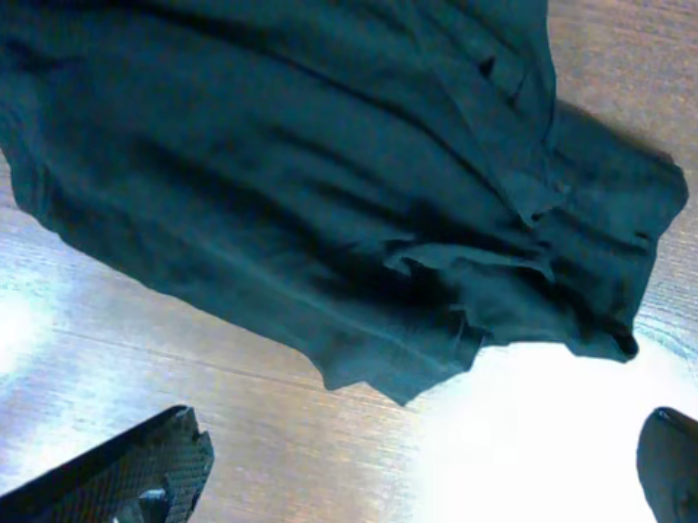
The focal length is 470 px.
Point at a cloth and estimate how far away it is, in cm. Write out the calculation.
Pixel: (316, 159)
Opposite edges: (16, 201), (684, 201)
Apparent span = 684 - 16 = 668 px
Actual span: about 38.9 cm
Depth = focal length * actual span / apparent span = 470 * 38.9 / 668 = 27.4 cm
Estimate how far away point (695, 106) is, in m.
0.257
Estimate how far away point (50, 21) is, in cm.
26.0
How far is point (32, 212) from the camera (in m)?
0.283
